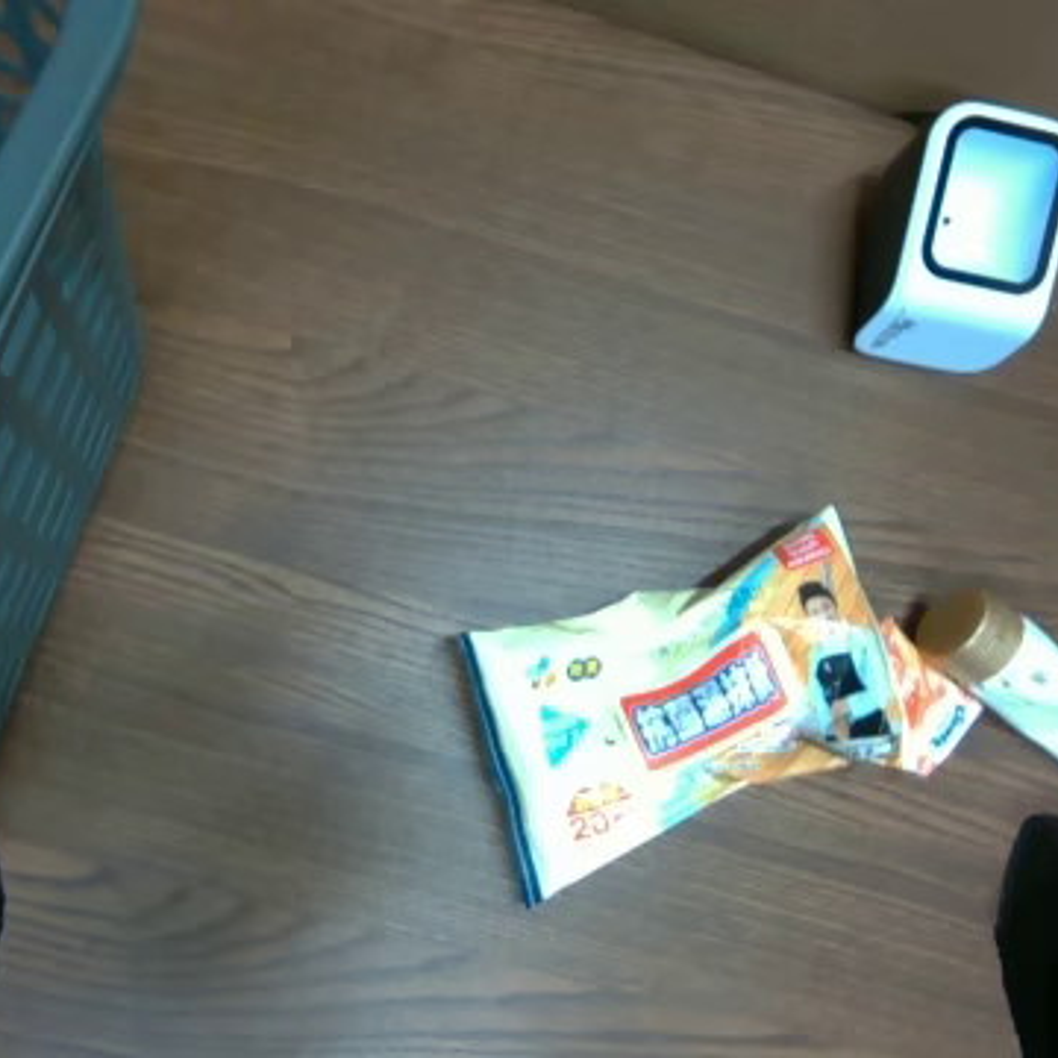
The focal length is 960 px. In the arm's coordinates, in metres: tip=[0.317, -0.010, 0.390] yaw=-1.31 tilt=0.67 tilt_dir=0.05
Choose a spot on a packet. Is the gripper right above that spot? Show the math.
Packet: at (665, 700)
Spot straight below the gripper: (346, 750)
Error right in the image ≈ 0.155 m
Error up in the image ≈ 0.026 m
Image right, in the arm's axes = (cos(yaw), sin(yaw)) = (cos(-1.31), sin(-1.31)) = (0.258, -0.966)
Image up, in the arm's axes = (-sin(yaw), cos(yaw)) = (0.966, 0.258)
Move = error right * image right + error up * image up = 0.155 * (0.258, -0.966) + 0.026 * (0.966, 0.258) = (0.065, -0.143) m
New position = tip + move = (0.317, -0.010) + (0.065, -0.143) = (0.382, -0.153) m
Length of the move = sqrt(0.065^2 + (-0.143)^2) = 0.157 m
Lined up (within 0.02 m)? 0.157 >= 0.02, so no
